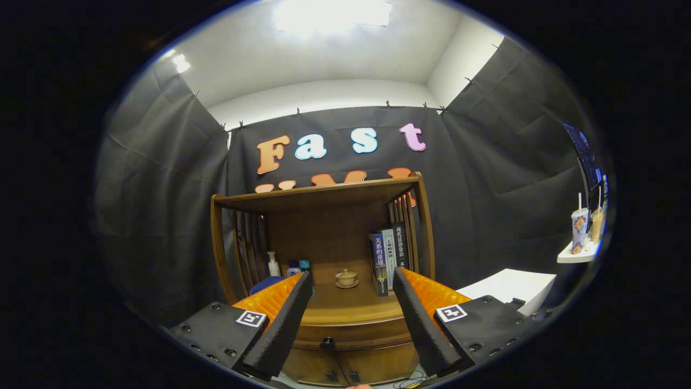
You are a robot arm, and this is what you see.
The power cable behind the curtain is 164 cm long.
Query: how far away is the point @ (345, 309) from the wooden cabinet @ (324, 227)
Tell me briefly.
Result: About 0.432 metres, straight-line.
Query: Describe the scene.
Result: A wooden cabinet with an open shelf stands in front of dark curtains, holding books, a small lidded cup and some bottles. Colorful letters hang on the curtain above it, and two gripper fingers with orange parts reach in from the bottom. Drinks with straws sit on a white surface at the right.
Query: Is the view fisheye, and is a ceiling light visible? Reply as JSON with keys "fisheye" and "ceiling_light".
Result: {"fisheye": true, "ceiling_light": true}
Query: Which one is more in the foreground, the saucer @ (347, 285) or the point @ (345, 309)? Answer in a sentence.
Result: The point @ (345, 309) is nearer.
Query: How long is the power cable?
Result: 164 cm
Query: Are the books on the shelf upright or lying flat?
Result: The books are standing upright.
